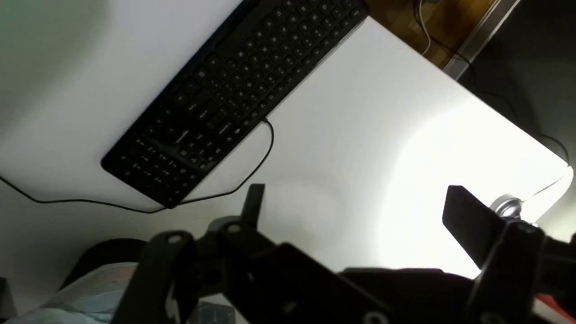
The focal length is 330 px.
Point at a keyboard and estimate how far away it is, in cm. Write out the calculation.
Location: (268, 45)
Opposite edges: (198, 50), (265, 117)
Size in the image = sqrt((265 - 198)^2 + (117 - 50)^2) = 95 px
Actual size ≈ 13.6 cm
Depth = focal length * actual size / size in the image = 330 * 13.6 / 95 = 47.2 cm
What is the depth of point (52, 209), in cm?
53.8
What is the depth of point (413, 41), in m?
1.31
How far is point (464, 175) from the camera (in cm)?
72.5
